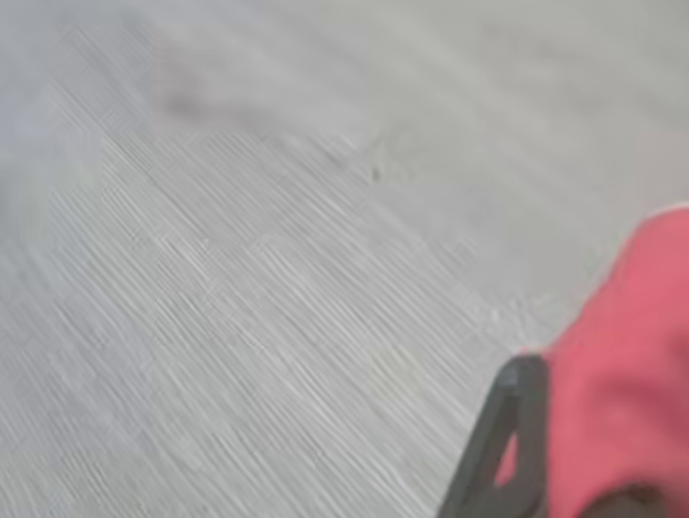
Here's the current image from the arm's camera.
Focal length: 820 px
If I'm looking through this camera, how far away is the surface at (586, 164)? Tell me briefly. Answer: The scene depth at the surface at (586, 164) is 56.5cm.
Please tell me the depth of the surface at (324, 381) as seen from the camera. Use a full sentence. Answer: From the viewpoint of this photo, the surface at (324, 381) is 55.5cm away.
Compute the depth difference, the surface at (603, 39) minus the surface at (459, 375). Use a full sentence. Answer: The range offset of the surface at (603, 39) beyond the surface at (459, 375) is 10.0cm.
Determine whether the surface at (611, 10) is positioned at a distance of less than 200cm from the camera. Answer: yes
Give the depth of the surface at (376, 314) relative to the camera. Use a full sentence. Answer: Relative to the camera, the surface at (376, 314) sits at a depth of 56.7cm.
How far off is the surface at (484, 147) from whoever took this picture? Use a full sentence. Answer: The image puts the surface at (484, 147) at a depth of 60.7cm.
